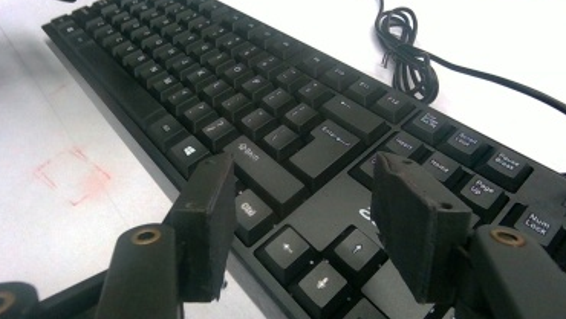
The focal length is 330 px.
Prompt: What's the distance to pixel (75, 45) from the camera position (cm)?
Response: about 24.7cm

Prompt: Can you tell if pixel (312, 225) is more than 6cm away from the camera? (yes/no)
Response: yes

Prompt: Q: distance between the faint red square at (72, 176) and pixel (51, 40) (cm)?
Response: about 18.0cm

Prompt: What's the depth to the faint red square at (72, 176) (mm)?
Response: about 184mm

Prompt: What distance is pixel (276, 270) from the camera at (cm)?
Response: about 12.7cm

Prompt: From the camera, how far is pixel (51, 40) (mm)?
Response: about 290mm

